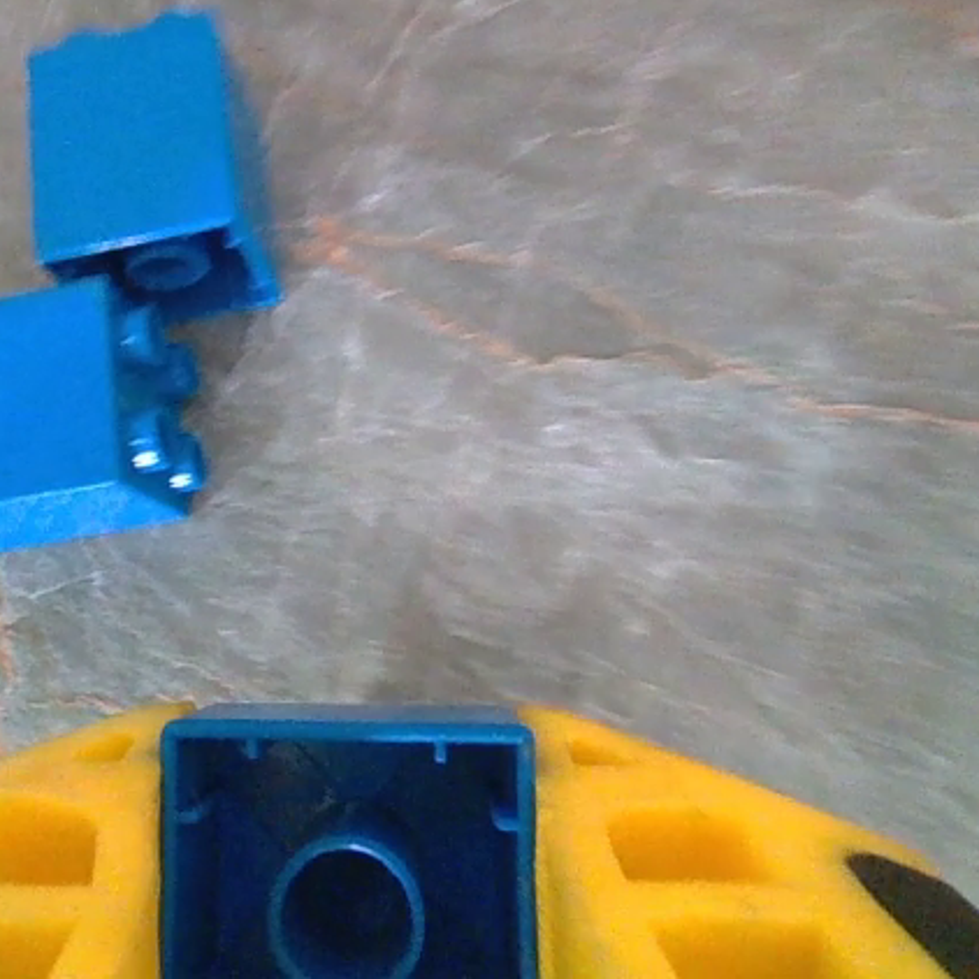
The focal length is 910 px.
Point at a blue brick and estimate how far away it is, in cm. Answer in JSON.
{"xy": [22, 411], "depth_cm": 12.9}
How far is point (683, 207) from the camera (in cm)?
15.7
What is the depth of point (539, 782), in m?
0.079
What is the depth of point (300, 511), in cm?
15.2
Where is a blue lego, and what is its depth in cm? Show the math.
Pixel: (147, 144)
Edges: (129, 31), (163, 317)
Size in the image = sqrt((163 - 129)**2 + (317 - 31)**2) = 288 px
Physical size ~ 4.7 cm
Depth = focal length * physical size / size in the image = 910 * 4.7 / 288 = 14.9 cm
